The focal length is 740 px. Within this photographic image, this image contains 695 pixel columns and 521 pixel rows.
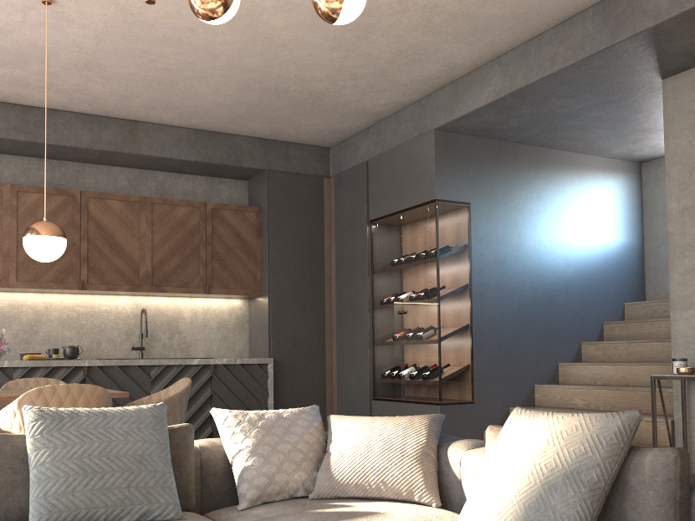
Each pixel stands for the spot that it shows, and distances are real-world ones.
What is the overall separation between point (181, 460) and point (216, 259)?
4.24 m

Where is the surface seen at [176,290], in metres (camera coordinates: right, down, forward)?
(-1.56, 0.27, 6.68)

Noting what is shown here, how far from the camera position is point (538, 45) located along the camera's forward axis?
5.05 metres

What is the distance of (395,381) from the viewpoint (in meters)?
6.29

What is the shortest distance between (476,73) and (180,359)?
337cm

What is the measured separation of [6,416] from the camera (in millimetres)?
3366

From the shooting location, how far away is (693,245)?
4770mm

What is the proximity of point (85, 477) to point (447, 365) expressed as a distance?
3770mm

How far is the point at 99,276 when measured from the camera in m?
6.37

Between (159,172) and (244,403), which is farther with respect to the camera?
(159,172)

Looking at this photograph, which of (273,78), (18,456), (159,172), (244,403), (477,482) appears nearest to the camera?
(477,482)

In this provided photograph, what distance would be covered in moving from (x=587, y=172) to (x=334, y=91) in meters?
2.47

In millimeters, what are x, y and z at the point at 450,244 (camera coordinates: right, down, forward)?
(818, -122, 5955)

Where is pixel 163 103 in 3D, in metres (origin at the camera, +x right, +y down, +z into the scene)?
(-1.52, -1.29, 6.16)

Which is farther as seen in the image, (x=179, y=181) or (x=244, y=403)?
(x=179, y=181)

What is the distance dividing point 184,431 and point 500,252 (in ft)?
12.9

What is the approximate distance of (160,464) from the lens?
102 inches

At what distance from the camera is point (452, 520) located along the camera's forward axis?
2590mm

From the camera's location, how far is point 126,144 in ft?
21.3

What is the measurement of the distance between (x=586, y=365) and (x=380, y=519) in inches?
159

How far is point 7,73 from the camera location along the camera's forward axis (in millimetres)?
5450

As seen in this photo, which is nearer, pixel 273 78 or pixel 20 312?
pixel 273 78

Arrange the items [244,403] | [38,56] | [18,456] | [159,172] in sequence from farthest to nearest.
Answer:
[159,172]
[244,403]
[38,56]
[18,456]
